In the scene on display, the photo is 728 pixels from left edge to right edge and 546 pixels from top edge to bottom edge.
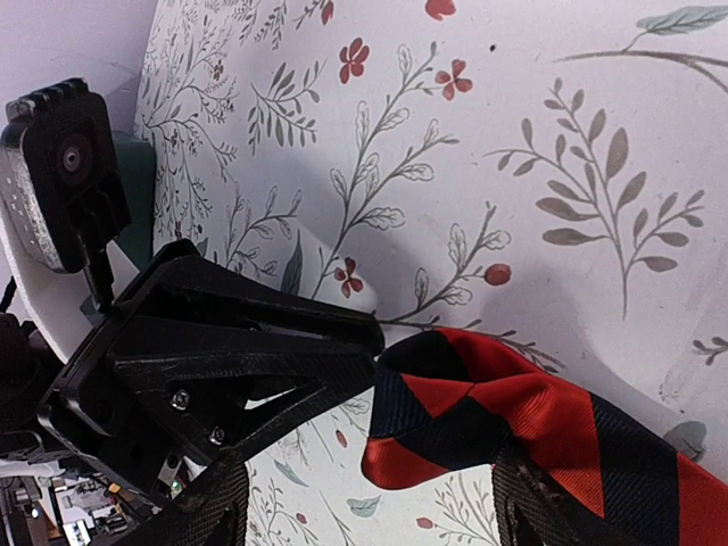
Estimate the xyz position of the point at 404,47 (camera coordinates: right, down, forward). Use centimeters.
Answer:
(1.2, -7.1, 10.9)

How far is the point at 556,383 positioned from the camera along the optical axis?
0.078 m

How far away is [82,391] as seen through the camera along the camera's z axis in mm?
89

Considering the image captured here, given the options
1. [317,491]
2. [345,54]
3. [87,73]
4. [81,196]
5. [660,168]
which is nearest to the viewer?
[660,168]

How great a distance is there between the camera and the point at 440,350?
3.66 inches

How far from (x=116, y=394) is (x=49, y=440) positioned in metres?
0.133

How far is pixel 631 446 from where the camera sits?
6.6cm

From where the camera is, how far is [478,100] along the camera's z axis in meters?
0.095

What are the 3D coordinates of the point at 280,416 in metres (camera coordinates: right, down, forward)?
(-0.027, 0.047, 0.116)

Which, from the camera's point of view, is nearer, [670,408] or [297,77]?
[670,408]

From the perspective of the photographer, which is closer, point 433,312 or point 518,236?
point 518,236

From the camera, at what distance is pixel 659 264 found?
6.7 centimetres

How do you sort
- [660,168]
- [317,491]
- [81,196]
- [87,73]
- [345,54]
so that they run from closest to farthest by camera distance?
1. [660,168]
2. [81,196]
3. [345,54]
4. [317,491]
5. [87,73]

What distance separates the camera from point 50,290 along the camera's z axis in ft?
0.337

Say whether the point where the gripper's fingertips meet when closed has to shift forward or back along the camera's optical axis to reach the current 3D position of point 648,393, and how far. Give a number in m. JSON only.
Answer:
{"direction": "back", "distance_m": 0.024}

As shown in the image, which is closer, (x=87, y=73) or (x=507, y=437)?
(x=507, y=437)

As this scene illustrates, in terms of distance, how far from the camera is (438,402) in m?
0.079

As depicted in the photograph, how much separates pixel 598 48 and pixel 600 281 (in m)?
0.055

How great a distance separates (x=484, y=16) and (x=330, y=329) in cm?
10.2

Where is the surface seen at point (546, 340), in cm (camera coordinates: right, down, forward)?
(4.5, 1.7, 8.9)

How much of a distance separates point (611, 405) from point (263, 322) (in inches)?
4.06

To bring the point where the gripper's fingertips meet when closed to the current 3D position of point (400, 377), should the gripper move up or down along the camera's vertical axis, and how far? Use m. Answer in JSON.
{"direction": "up", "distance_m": 0.029}

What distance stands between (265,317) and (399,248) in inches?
1.88

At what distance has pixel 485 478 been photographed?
4.08 inches

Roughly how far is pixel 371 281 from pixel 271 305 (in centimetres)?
3.4

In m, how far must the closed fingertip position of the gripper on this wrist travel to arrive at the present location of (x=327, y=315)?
0.046

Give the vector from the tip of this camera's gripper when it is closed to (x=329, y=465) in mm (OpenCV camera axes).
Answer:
(-18, 37, 68)
